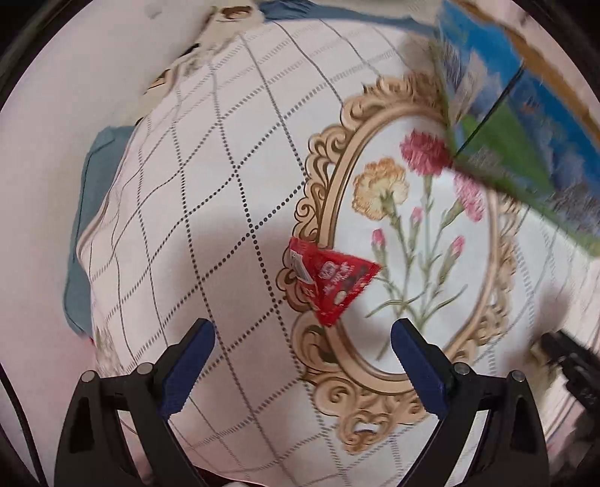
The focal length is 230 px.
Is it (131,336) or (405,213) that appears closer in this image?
(405,213)

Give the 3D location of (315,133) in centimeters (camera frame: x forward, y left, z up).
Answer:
(17.7, -1.4, 10.2)

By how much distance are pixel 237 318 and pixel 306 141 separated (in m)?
0.160

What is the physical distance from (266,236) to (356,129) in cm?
11.8

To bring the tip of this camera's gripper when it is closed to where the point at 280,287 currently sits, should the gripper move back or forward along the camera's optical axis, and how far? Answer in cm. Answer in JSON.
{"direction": "forward", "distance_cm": 4.5}

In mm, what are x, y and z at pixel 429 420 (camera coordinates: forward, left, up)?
(135, -112, -143)

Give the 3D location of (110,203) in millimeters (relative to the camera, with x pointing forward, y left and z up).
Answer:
(237, 265, 72)

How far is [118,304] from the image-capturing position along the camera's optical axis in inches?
8.41

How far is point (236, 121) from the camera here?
0.635 feet

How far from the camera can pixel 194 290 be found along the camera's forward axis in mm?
193

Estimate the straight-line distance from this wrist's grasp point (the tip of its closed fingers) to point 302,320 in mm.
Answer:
41

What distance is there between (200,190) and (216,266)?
7.5 centimetres

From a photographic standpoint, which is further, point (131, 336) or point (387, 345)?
point (131, 336)

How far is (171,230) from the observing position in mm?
205

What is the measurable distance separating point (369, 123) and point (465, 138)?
0.082 meters

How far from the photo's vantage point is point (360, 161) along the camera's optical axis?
16.9 cm

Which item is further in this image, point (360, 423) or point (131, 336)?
point (131, 336)

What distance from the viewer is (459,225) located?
0.149 metres

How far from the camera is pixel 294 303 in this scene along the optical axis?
17.1 cm

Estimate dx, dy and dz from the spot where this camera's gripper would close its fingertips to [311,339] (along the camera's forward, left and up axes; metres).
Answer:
(0.034, -0.010, -0.029)

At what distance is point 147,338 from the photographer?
20.4 cm

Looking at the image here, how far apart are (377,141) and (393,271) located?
0.106 m

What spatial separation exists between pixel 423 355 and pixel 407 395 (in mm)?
107

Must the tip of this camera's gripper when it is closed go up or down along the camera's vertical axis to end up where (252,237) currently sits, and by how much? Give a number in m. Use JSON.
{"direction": "up", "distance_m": 0.049}

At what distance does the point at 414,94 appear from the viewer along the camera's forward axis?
6.47 inches
